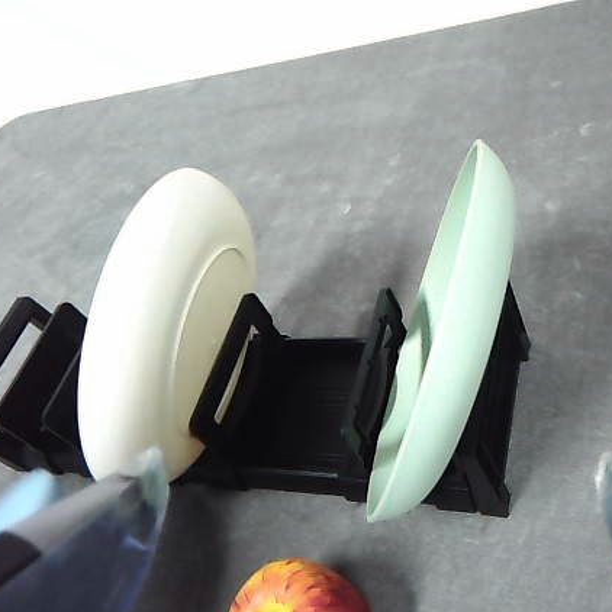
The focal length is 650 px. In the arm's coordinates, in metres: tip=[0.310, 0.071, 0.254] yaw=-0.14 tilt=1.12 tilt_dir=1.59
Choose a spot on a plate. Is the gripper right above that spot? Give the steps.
Plate: pixel (447, 347)
Where the gripper would land: below the image
Gap right in the image ≈ 0.001 m
Gap up in the image ≈ 0.097 m
Image right, in the arm's axes = (cos(yaw), sin(yaw)) = (cos(-0.14), sin(-0.14)) = (0.990, -0.140)
Image up, in the arm's axes = (-sin(yaw), cos(yaw)) = (0.140, 0.990)
Move = gap right × image right + gap up × image up = 0.001 × (0.990, -0.140) + 0.097 × (0.140, 0.990) = (0.015, 0.096) m
Target = tip + move = (0.310, 0.071) + (0.015, 0.096) = (0.325, 0.167) m
Length of the move = √(0.015² + 0.096²) = 0.097 m
Lined up (within 0.02 m)? 0.097 ≥ 0.02, so no
